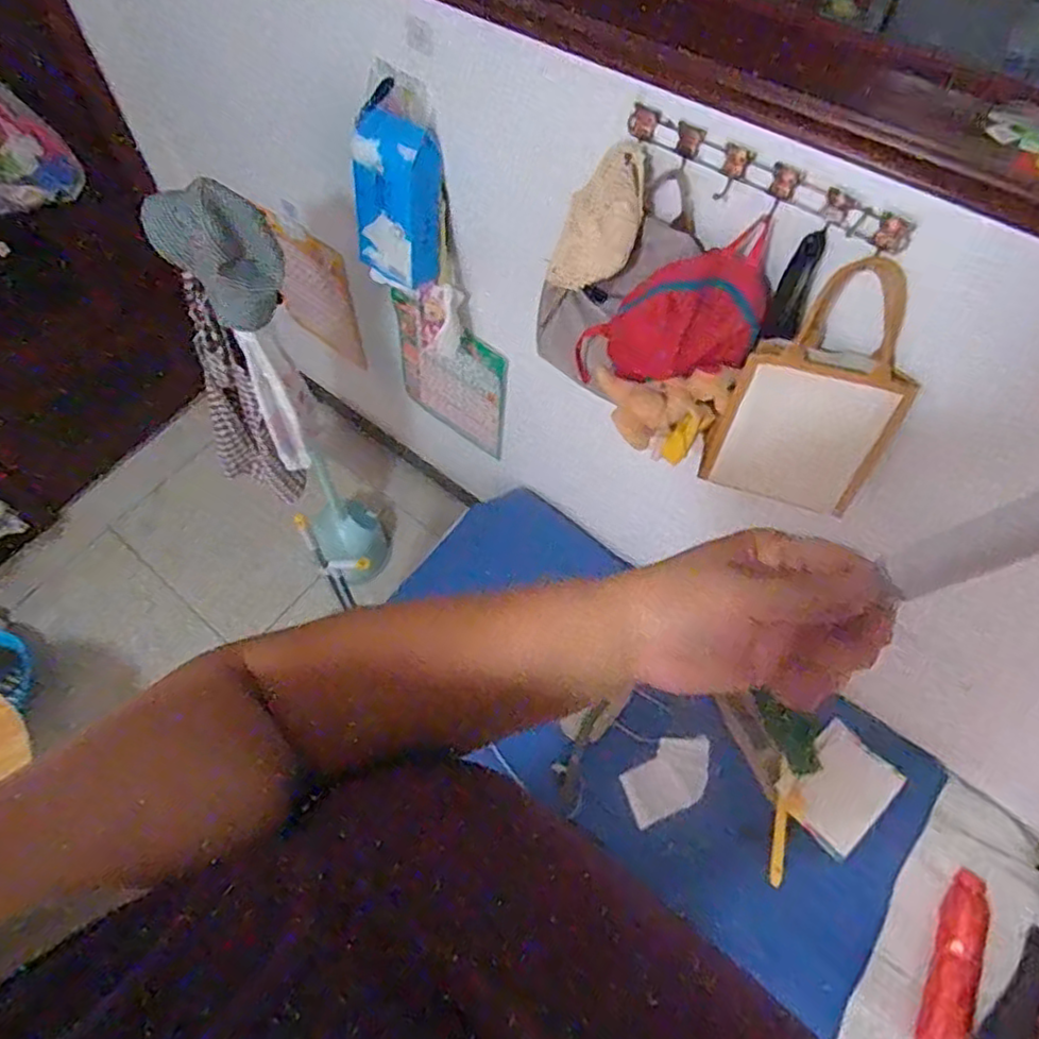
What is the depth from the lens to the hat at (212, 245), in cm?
131.8
